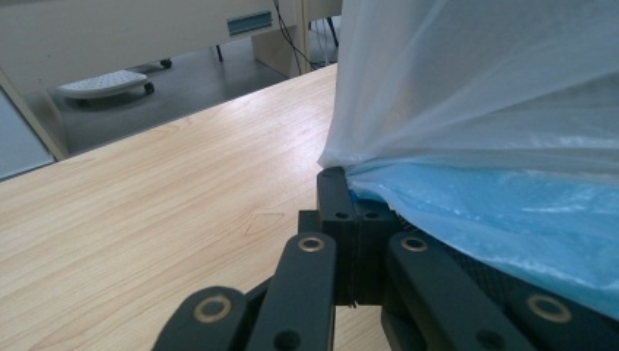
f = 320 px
How far does the spot at (237, 46) lie from the point of view of this shot?

222 cm.

How far does the spot at (121, 85) lie from the point of view of this shot?

158 cm.

How far does the spot at (221, 19) lie from the point of view of this shot?

131 cm.

How far does the spot at (149, 242) lie from the point of view of this shot?

22 cm.

How far does the spot at (235, 21) lie from the point of view of this shot?

134 cm.

How far does the spot at (367, 214) lie from the point of view of this shot?

9 cm.

Tell me the distance from the camera to the spot at (3, 117).

103 cm.

